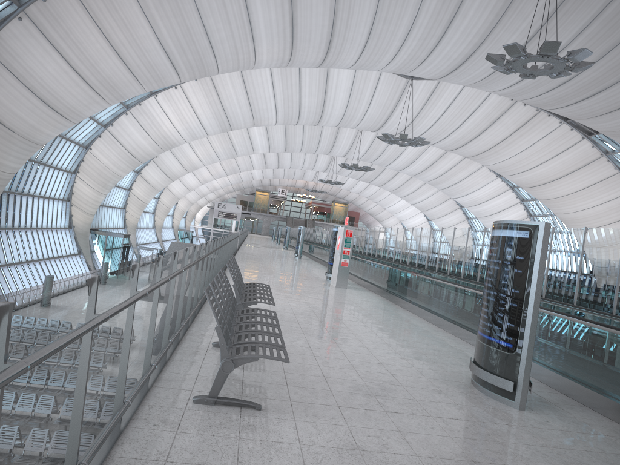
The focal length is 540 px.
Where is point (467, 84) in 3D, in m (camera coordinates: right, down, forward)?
(9.88, -9.30, 33.75)

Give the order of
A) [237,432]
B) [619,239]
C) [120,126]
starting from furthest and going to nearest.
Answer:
[120,126] → [619,239] → [237,432]

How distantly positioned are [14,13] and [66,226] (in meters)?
24.5

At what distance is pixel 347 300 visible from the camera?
12.9m

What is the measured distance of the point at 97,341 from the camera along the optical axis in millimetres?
2946

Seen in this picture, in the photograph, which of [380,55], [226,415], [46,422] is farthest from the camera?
[380,55]

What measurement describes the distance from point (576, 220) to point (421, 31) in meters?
31.5

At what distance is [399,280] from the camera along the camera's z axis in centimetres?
1401

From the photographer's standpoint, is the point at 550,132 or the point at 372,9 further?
the point at 550,132

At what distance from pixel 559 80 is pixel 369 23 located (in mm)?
11333

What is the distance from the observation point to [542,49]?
1945 cm

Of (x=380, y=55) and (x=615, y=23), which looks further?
(x=380, y=55)

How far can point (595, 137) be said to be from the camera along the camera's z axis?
42.2 m

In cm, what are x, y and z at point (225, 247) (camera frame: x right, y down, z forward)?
(-254, 45, 1615)

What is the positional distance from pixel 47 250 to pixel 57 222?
3544mm

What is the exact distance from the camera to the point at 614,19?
24.6 m

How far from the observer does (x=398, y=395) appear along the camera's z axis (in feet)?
17.1

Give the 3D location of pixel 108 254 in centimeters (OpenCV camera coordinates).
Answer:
(-1853, 203, 4941)

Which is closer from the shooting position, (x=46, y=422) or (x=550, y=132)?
(x=46, y=422)

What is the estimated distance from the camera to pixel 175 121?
1693 inches

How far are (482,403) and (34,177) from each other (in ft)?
119

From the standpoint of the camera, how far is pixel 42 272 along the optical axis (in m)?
36.1

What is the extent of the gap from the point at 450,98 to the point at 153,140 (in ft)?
79.2
